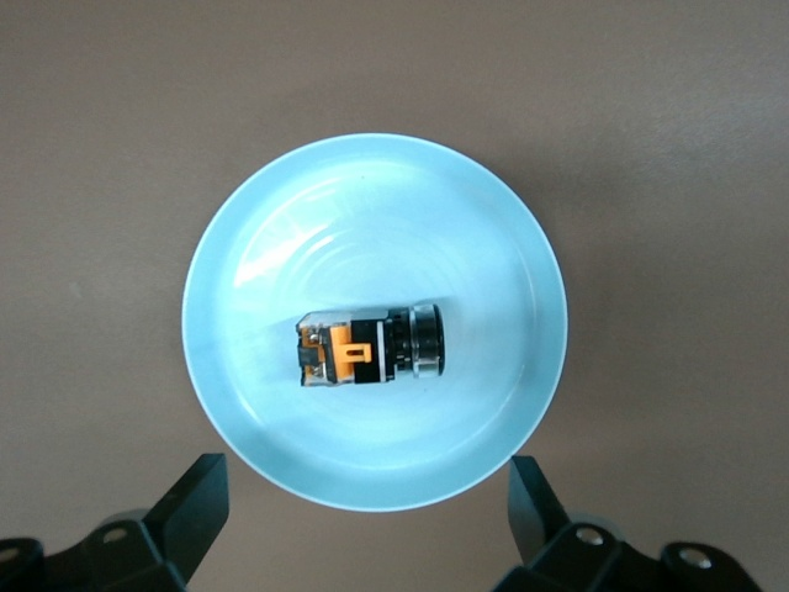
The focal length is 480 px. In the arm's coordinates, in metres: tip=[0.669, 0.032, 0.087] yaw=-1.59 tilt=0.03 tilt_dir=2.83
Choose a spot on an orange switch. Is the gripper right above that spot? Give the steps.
Orange switch: at (365, 350)
Where the gripper would land: (380, 401)
Offset right in the picture ≈ -0.005 m
Offset up in the picture ≈ 0.035 m
Picture right, in the arm's axes = (cos(yaw), sin(yaw)) = (cos(-1.59), sin(-1.59)) = (-0.019, -1.000)
Picture up, in the arm's axes = (-sin(yaw), cos(yaw)) = (1.000, -0.019)
Move = offset right * picture right + offset up * picture up = -0.005 * (-0.019, -1.000) + 0.035 * (1.000, -0.019) = (0.035, 0.004) m
New position = tip + move = (0.669, 0.032) + (0.035, 0.004) = (0.704, 0.036) m
Distance to move = sqrt(0.035^2 + 0.004^2) = 0.035 m
Lined up (within 0.02 m)? 0.035 >= 0.02, so no
